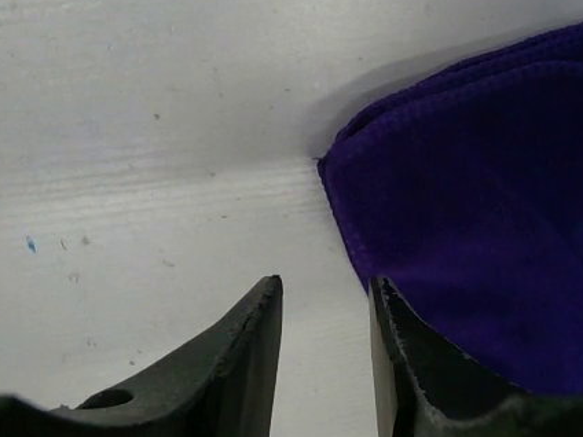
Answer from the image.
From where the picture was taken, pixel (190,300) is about 223 mm away.
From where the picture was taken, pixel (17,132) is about 187 mm away.
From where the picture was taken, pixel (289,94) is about 190 mm away.
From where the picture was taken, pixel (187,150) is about 196 mm away.
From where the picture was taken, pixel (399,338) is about 96 mm away.
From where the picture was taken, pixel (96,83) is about 183 mm away.
